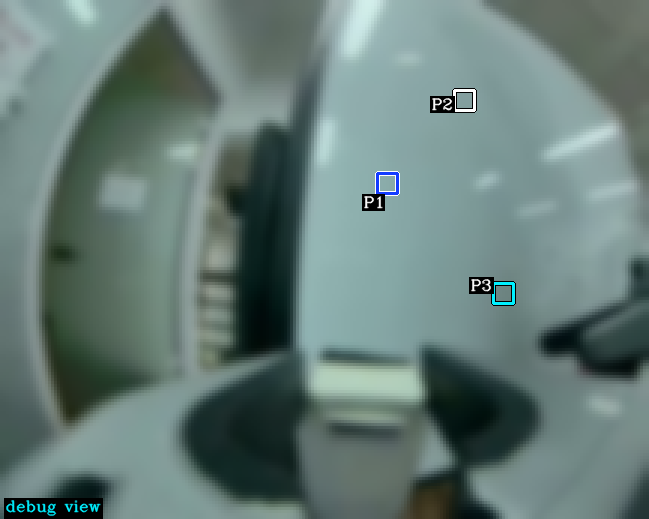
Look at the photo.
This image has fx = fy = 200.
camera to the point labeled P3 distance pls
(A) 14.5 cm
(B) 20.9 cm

(A)

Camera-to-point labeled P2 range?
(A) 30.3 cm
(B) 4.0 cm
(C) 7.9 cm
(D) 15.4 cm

(D)

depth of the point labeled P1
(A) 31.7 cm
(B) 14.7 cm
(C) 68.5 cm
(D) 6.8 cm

(B)

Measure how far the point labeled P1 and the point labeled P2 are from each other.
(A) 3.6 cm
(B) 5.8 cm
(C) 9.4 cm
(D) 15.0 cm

(D)

